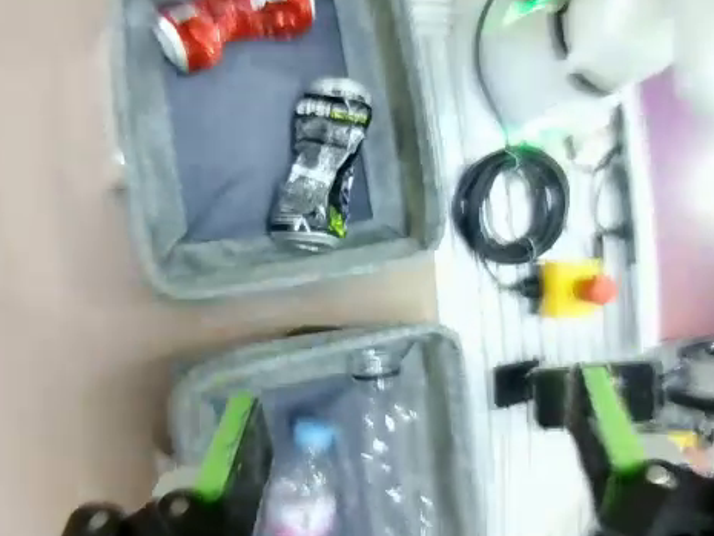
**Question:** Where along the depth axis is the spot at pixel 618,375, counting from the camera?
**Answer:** Roughly 60.3 centimetres.

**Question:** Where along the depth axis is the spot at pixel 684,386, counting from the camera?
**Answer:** Roughly 76.5 centimetres.

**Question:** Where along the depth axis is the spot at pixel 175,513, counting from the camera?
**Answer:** Roughly 10.3 centimetres.

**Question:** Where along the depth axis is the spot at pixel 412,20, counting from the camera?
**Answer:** Roughly 42.2 centimetres.

